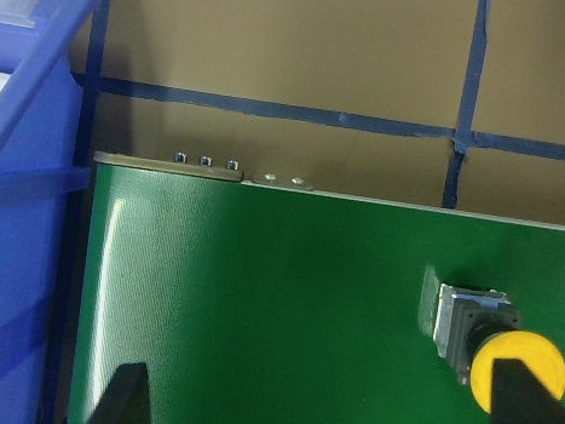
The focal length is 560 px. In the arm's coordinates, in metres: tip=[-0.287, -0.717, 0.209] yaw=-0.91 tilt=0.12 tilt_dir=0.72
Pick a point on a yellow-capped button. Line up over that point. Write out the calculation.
Yellow-capped button: at (534, 348)
Where the gripper would land: (299, 283)
Error right in the image ≈ 0.098 m
Error up in the image ≈ -0.019 m
Image right, in the arm's axes = (cos(yaw), sin(yaw)) = (cos(-0.91), sin(-0.91)) = (0.614, -0.790)
Image up, in the arm's axes = (-sin(yaw), cos(yaw)) = (0.790, 0.614)
Move = error right * image right + error up * image up = 0.098 * (0.614, -0.790) + (-0.019) * (0.790, 0.614) = (0.045, -0.089) m
Target = tip + move = (-0.287, -0.717) + (0.045, -0.089) = (-0.242, -0.806) m
Length of the move = sqrt(0.045^2 + (-0.089)^2) = 0.100 m
Lined up before moving (within 0.02 m)? 0.100 >= 0.02, so no
